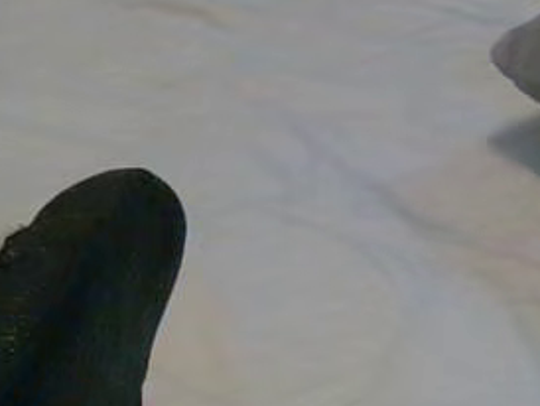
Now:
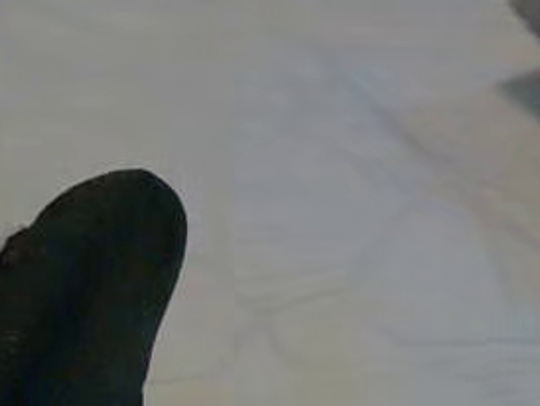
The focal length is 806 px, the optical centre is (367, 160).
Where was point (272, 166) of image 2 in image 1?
[273, 260]
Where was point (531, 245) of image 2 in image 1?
out of view
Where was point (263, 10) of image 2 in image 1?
[228, 88]
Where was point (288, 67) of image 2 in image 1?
[267, 148]
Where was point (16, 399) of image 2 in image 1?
on the gripper
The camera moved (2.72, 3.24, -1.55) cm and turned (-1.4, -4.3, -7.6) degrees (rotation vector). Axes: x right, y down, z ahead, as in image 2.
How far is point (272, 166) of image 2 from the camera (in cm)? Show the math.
In image 1: (273, 260)
Lens distortion: small
Corrected for the turn = (273, 260) rotated by (1.4, 4.3, 7.6) degrees = (323, 230)
Parallax in y = 230 - 166 = 64 px
Pixels from centre = 230 - 160 = 70 px
Depth = (focal length × move down - pixels from centre × move ahead) / parallax = (806 × 3.24 - 70 × (-1.55)) / 64 = (2611.44 - (-108.5)) / 64 = 2719.94 / 64 = 42.5 cm
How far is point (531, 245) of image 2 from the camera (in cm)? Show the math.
In image 1: out of view, so can't triangulate
Depth ≈ 37.4 cm
